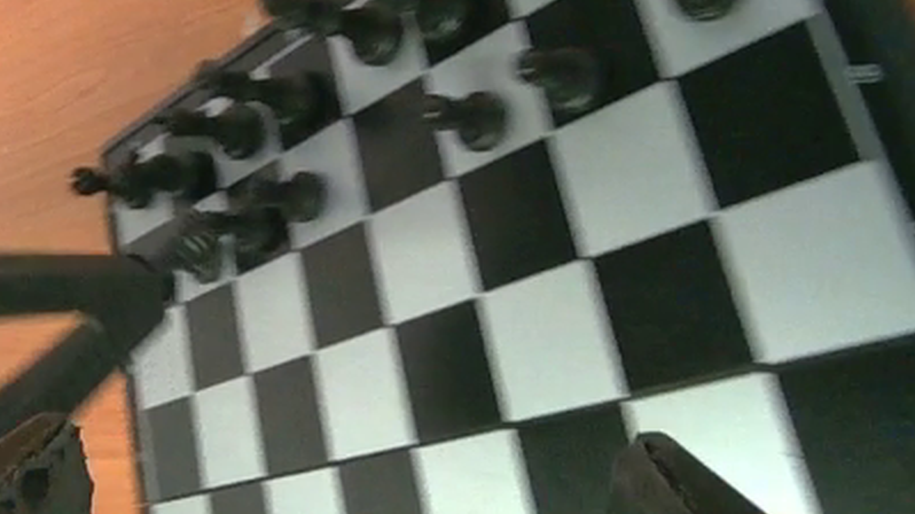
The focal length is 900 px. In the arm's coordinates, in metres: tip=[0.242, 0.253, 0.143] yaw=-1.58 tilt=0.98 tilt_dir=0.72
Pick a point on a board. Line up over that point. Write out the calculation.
Board: at (755, 260)
Spot straight below the gripper: (777, 398)
Offset right in the image ≈ -0.002 m
Offset up in the image ≈ 0.027 m
Image right, in the arm's axes = (cos(yaw), sin(yaw)) = (cos(-1.58), sin(-1.58)) = (-0.009, -1.000)
Image up, in the arm's axes = (-sin(yaw), cos(yaw)) = (1.000, -0.009)
Move = offset right · image right + offset up · image up = -0.002 · (-0.009, -1.000) + 0.027 · (1.000, -0.009) = (0.027, 0.002) m
Goal = tip + move = (0.242, 0.253) + (0.027, 0.002) = (0.269, 0.255) m
Distance to move = √(0.027² + 0.002²) = 0.027 m
Lined up already (within 0.02 m)? 0.027 ≥ 0.02, so no
